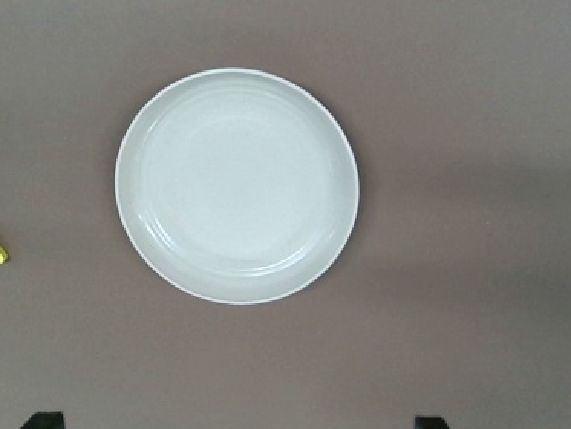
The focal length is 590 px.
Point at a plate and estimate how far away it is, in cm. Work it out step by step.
Position in the image: (238, 172)
Endpoints: (150, 100), (322, 272)
Apparent span = sqrt((322 - 150)^2 + (272 - 100)^2) = 243 px
Real span ≈ 20.0 cm
Distance = focal length * real span / apparent span = 590 * 20.0 / 243 = 48.6 cm
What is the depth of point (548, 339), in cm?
53.6
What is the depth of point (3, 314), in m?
0.56
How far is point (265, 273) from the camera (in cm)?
52.2
